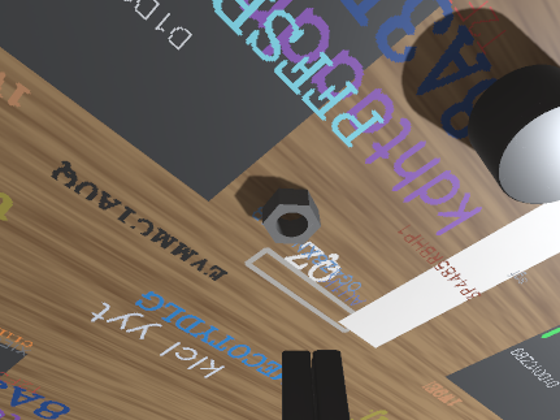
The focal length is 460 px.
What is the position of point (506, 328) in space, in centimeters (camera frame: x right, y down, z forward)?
(15.5, 8.1, 31.1)

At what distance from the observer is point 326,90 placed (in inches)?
7.88

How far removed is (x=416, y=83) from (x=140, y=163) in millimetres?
132

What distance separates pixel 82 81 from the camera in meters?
0.195

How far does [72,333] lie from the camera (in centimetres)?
30.1

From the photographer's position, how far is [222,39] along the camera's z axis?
0.185m

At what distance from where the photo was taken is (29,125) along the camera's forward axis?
20.7 cm

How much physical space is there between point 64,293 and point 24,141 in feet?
0.346

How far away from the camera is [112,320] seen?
29.4cm

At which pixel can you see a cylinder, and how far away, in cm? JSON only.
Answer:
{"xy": [545, 134], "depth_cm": 17.6}

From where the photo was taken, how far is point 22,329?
0.297 m

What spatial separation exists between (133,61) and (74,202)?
0.085 metres

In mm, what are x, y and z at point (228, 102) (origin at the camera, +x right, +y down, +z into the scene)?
(-23, -47, 202)

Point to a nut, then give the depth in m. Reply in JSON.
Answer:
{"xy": [291, 226], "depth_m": 0.241}

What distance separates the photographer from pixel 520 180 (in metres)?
0.189

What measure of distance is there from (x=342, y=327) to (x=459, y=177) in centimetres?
13.0
